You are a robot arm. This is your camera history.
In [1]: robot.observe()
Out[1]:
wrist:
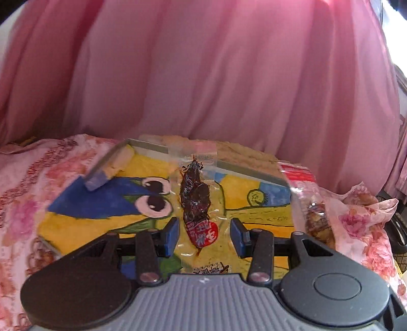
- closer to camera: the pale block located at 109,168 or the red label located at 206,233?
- The red label
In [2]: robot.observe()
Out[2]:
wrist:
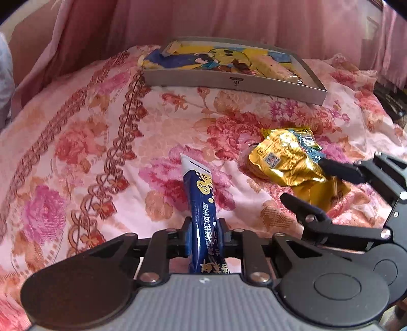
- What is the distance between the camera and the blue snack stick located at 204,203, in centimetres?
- Roughly 15.1cm
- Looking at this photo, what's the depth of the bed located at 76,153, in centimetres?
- Roughly 23.9cm
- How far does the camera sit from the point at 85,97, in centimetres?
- Roughly 32.3cm
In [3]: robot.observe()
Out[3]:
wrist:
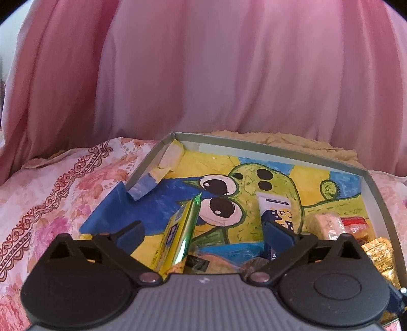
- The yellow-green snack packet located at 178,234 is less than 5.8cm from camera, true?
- No
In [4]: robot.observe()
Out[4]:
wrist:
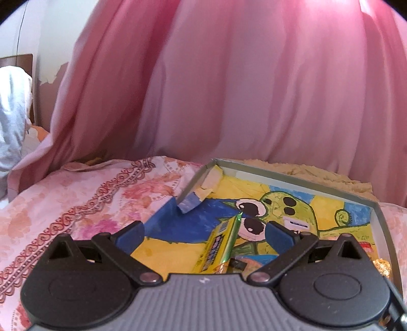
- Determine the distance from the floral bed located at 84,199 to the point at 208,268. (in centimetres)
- Roughly 29.0cm
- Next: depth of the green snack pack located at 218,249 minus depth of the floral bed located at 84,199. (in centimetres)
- Roughly -13.6cm
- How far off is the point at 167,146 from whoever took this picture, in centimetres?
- Roughly 47.3cm
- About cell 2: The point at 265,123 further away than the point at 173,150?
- Yes
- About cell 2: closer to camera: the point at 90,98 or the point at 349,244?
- The point at 349,244
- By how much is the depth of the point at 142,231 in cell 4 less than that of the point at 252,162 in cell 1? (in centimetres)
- 35.3cm
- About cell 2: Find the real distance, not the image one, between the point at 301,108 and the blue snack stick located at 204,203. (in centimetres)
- Roughly 28.8cm
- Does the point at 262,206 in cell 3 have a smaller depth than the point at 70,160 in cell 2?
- Yes
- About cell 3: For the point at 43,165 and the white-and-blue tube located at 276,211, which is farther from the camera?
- The point at 43,165
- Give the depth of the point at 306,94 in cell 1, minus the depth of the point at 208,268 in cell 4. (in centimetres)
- 23.6cm
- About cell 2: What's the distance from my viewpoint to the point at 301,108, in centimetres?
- Roughly 31.1cm
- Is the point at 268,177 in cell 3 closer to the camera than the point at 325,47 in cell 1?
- Yes
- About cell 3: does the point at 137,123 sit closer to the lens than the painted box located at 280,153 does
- No
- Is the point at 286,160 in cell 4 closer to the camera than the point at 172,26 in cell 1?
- No
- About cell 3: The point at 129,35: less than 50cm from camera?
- Yes
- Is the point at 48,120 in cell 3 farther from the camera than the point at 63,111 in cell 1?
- No
